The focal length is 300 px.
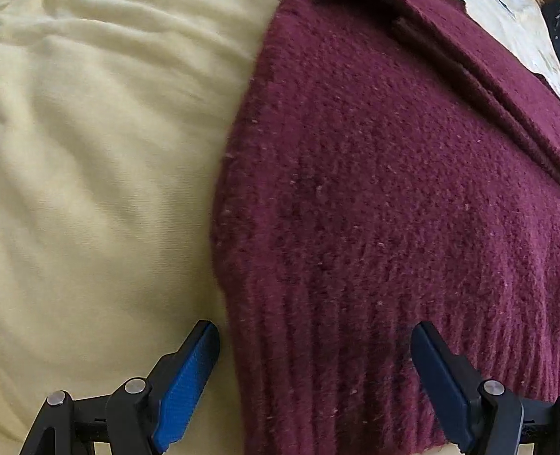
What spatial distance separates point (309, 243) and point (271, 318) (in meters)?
0.031

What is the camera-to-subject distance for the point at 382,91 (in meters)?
0.143

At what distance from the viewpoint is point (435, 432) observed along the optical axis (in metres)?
0.102

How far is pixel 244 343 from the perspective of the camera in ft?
0.321

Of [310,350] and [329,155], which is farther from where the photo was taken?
[329,155]

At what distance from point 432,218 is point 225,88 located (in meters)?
0.124

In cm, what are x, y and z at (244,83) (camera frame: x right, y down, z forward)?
(-2.1, -7.9, 15.1)

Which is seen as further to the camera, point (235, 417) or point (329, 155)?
point (329, 155)

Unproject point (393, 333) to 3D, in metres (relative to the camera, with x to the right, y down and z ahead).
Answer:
(0.045, 0.042, 0.109)

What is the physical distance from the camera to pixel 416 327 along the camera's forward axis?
0.328 feet

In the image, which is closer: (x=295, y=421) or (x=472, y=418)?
(x=472, y=418)

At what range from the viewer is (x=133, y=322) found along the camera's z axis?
4.24 inches

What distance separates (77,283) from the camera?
106 millimetres

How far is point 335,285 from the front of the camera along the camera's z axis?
0.110m

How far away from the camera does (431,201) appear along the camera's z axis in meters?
0.128

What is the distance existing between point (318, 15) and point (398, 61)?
5.9 centimetres

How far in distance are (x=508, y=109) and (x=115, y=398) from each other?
0.274 metres
